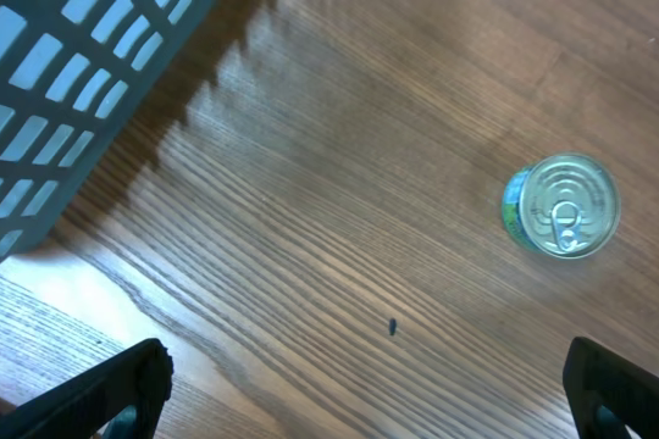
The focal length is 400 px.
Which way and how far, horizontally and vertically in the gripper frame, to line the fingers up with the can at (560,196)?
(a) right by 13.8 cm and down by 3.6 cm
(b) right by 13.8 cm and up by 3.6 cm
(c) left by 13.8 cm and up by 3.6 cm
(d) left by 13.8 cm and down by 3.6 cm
a
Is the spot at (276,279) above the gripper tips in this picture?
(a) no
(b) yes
b
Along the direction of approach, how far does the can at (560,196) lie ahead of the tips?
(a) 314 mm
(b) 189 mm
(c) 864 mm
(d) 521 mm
b
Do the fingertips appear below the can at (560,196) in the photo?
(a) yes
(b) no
a
